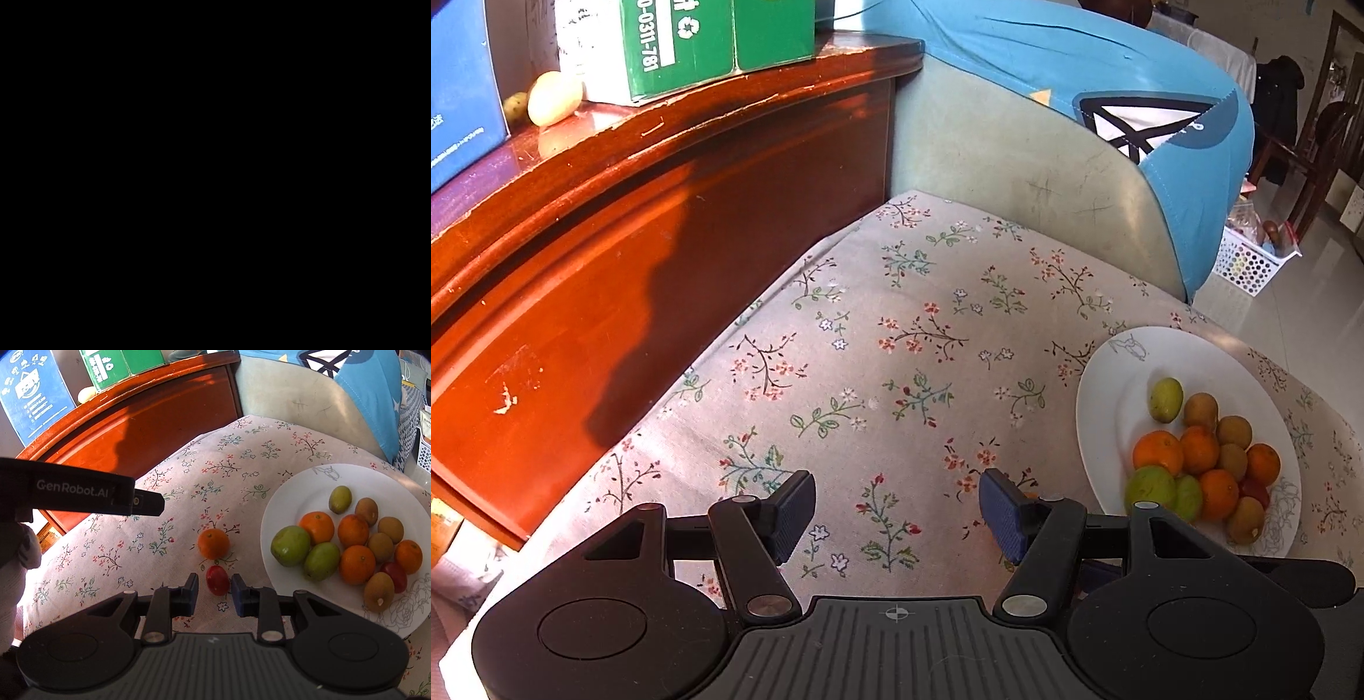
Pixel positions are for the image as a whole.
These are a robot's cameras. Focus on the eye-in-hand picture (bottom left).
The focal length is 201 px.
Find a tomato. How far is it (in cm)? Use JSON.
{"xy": [217, 580], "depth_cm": 16.3}
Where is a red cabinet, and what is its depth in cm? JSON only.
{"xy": [151, 417], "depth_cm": 29.7}
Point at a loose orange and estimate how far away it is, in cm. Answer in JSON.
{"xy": [213, 543], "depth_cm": 18.2}
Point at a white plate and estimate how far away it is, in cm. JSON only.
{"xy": [296, 490], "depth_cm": 20.3}
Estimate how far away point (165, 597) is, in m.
0.084
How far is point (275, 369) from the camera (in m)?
0.254
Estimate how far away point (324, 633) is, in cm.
5.3
